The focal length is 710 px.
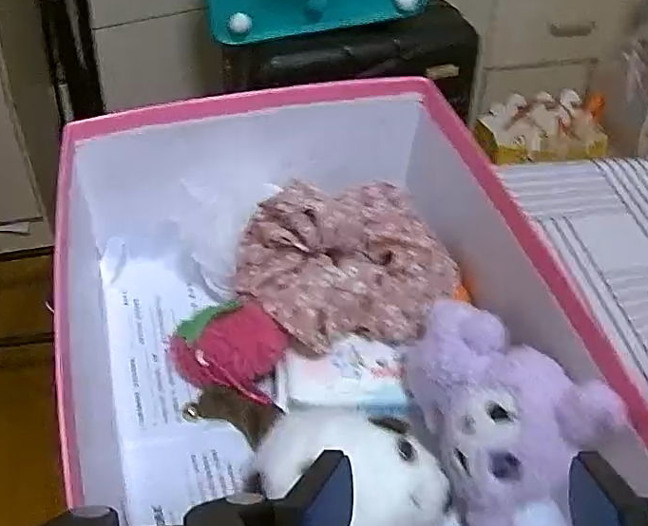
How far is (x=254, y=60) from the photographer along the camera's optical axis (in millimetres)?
927

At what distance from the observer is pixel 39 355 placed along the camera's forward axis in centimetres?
123.7

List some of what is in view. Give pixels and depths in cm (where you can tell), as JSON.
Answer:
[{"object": "red strawberry plush", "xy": [227, 347], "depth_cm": 33.8}, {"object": "open pink box", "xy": [66, 305], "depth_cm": 28.4}, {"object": "white plush", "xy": [370, 485]}, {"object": "black suitcase", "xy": [351, 48], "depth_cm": 93.5}, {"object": "purple plush", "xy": [512, 419], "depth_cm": 27.8}]

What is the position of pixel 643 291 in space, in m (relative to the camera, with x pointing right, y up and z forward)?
(0.208, -0.017, 0.432)

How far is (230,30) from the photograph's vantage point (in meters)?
0.901

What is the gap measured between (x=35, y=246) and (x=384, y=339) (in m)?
1.212

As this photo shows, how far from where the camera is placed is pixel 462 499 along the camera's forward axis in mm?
299

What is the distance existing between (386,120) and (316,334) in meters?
0.139

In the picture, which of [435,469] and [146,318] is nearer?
[435,469]

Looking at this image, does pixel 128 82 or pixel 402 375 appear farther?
pixel 128 82

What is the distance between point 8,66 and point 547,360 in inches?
44.97

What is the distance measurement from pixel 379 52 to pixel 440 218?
601mm

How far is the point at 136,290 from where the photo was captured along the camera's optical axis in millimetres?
421

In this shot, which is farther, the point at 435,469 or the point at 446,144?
the point at 446,144

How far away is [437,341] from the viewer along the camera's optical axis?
0.318 metres

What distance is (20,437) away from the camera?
1117mm

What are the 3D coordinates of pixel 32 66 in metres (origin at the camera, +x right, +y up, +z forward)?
(-0.558, 0.366, 1.225)

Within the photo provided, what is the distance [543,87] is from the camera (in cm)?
137.5
